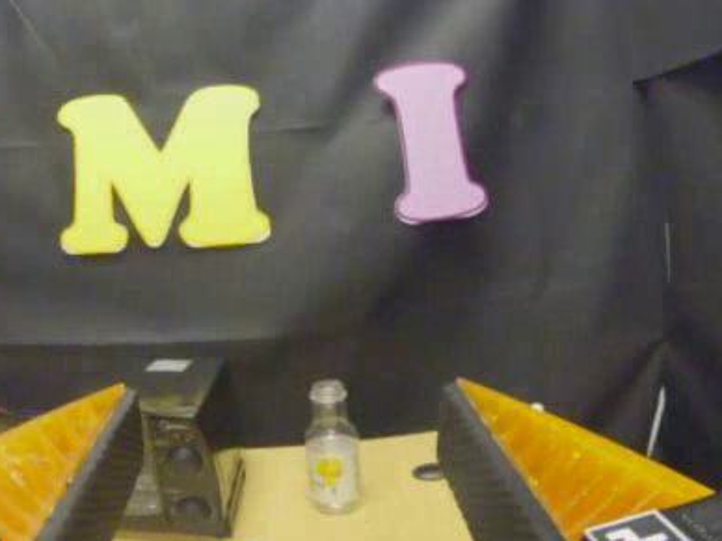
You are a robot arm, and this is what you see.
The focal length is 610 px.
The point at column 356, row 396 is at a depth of 40.8 inches.
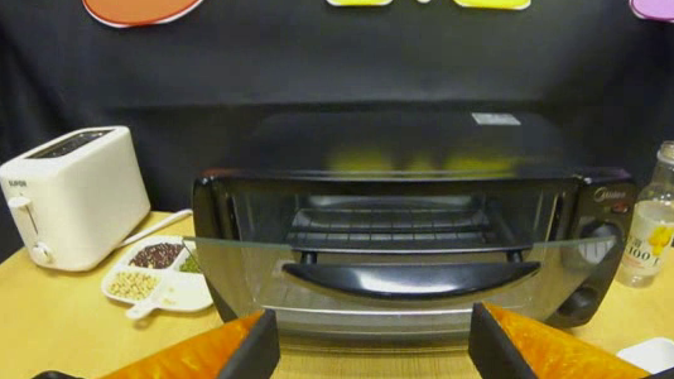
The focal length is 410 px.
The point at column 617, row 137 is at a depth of 23.9 inches.
